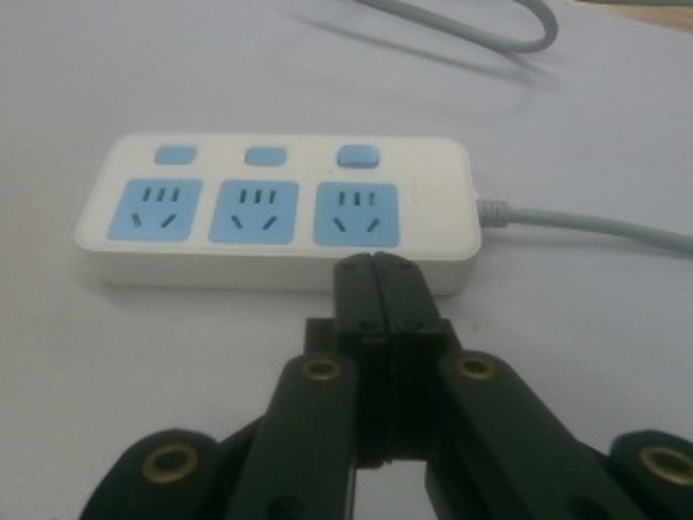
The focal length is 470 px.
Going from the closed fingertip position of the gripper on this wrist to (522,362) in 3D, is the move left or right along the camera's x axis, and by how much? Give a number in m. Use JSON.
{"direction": "right", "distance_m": 0.066}

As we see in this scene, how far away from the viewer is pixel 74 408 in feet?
0.581

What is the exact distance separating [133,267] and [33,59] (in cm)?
21.1

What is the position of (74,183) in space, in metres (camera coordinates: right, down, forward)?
(-0.143, -0.041, 0.242)

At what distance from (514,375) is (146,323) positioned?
0.550ft

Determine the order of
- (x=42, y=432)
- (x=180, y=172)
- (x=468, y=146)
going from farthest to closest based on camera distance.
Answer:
(x=468, y=146) → (x=180, y=172) → (x=42, y=432)

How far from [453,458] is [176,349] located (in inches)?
5.87

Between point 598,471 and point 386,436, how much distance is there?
37mm

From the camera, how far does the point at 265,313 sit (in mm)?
202

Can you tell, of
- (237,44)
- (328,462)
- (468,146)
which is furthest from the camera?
(237,44)

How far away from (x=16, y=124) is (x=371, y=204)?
222 millimetres

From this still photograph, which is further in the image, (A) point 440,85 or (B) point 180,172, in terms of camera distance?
(A) point 440,85

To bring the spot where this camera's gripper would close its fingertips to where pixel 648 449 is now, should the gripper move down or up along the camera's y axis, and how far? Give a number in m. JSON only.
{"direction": "down", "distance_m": 0.017}

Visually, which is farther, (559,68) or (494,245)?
(559,68)

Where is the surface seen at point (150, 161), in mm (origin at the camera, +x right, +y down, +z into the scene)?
(-90, -45, 211)

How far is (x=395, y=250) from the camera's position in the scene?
0.186m

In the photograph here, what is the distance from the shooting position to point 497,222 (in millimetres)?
213

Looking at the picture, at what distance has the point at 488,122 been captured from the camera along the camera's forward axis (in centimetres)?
27.3

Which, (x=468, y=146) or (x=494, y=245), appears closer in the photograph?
(x=494, y=245)

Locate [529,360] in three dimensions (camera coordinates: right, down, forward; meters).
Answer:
(0.074, 0.041, 0.192)

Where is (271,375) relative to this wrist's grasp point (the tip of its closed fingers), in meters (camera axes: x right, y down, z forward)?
(-0.035, 0.040, 0.074)

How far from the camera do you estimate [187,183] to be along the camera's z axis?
204mm

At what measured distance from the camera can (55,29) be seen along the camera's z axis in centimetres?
32.2

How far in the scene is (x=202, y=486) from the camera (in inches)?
2.09

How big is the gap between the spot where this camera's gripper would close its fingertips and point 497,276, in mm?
119

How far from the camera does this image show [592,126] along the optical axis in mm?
273

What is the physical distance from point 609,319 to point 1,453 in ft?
0.806
